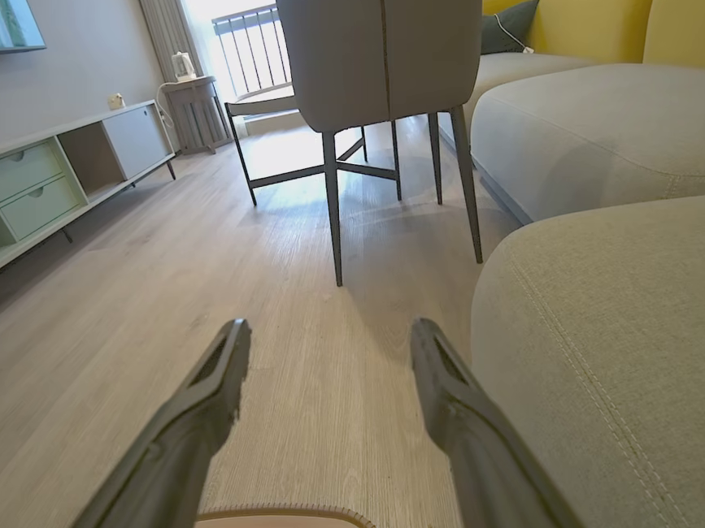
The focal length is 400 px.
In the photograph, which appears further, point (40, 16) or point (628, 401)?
point (40, 16)

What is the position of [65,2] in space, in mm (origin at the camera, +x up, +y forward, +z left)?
(1691, 2412, 1850)

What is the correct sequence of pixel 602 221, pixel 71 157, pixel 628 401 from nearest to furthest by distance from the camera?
pixel 628 401, pixel 602 221, pixel 71 157

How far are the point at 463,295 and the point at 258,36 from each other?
3531mm

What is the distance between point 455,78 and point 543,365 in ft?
2.443

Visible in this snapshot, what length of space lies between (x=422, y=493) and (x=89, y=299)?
1.287m

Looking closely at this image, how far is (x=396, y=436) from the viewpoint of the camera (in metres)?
0.672

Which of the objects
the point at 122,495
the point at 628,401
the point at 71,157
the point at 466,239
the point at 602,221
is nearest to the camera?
the point at 122,495

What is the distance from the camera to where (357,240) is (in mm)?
1358

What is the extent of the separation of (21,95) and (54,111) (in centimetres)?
22.0

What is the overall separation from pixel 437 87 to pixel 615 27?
1252mm

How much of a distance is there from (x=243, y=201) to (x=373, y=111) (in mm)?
1231

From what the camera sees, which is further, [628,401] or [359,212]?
[359,212]

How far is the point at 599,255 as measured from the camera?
0.403 metres

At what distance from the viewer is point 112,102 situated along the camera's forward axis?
8.000ft

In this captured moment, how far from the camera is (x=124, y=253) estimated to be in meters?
1.686

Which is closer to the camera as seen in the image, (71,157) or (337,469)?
(337,469)

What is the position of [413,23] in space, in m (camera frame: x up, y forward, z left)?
(0.483, 0.808, -0.121)

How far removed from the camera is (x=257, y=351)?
931mm

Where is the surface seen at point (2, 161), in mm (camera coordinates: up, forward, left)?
(396, 1425, 1340)

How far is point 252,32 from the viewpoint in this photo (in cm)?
354.0

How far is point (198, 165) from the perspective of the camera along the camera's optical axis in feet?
9.985

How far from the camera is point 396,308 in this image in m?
0.987
